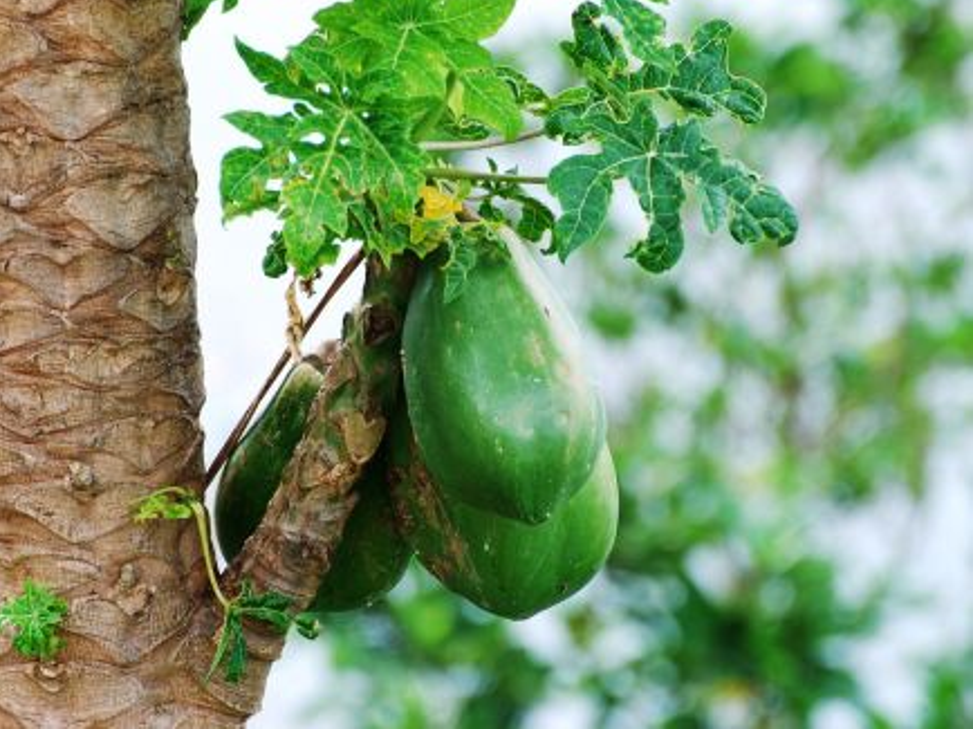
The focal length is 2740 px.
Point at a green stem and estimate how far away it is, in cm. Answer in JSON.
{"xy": [485, 176], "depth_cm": 188.4}
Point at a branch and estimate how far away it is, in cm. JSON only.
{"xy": [328, 460], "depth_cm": 189.8}
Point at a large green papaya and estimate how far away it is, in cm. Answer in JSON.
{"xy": [501, 389], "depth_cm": 185.3}
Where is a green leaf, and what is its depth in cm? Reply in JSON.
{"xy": [660, 187], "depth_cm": 181.7}
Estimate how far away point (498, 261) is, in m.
1.910
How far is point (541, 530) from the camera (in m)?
1.909
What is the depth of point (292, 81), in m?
1.828
